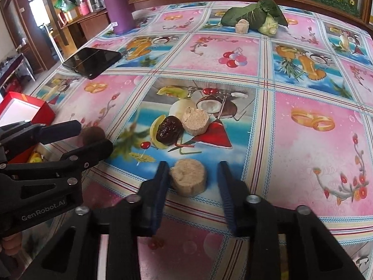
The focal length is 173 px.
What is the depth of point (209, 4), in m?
0.40
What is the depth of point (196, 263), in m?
0.09
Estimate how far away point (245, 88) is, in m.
0.18
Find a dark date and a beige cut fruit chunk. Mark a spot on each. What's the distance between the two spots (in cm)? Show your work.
Dark date: at (168, 129), depth: about 14.4 cm
Beige cut fruit chunk: at (189, 180), depth: about 11.4 cm
Offset across the image: about 3.8 cm
Depth offset = 14.4 - 11.4 = 3.0 cm
Straight-line distance = sqrt(offset across the image^2 + depth offset^2) = sqrt(3.8^2 + 3.0^2) = 4.8 cm
